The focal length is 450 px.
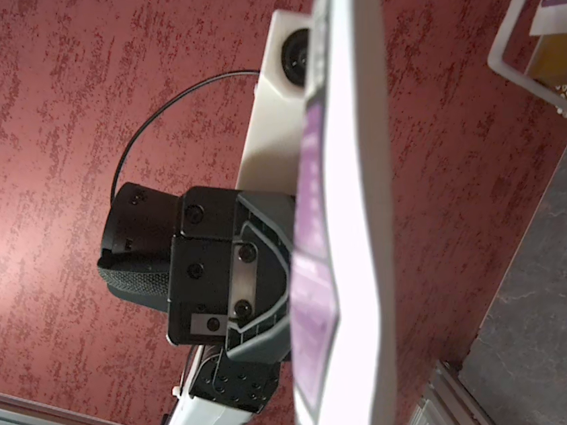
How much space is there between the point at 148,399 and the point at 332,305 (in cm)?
80.5

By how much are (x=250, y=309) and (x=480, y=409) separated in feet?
2.008

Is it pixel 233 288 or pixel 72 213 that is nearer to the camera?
pixel 233 288

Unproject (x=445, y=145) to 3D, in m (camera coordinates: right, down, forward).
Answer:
(0.268, -0.101, 0.733)

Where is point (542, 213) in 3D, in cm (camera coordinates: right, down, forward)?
(40.8, 0.3, 67.8)

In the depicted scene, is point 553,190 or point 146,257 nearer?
point 146,257

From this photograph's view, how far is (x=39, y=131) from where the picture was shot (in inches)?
26.97

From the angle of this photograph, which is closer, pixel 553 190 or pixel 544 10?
pixel 544 10

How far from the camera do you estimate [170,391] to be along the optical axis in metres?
0.775

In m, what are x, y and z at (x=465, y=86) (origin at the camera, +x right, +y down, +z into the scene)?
(0.295, -0.187, 0.720)

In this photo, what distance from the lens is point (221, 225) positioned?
199 mm

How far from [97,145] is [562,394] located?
70.8 cm

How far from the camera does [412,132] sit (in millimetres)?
726

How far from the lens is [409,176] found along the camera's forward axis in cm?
73.7

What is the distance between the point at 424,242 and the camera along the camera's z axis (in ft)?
2.493

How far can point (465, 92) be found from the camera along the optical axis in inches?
28.41

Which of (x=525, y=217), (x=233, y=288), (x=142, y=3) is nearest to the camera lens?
(x=233, y=288)

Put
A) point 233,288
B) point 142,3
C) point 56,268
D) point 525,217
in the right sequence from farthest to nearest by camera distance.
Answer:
1. point 525,217
2. point 56,268
3. point 142,3
4. point 233,288

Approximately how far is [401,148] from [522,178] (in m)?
0.228

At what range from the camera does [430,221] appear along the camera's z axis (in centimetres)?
75.4

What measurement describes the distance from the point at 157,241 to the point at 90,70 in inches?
19.29

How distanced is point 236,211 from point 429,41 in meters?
0.615

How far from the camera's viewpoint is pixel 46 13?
0.660 m
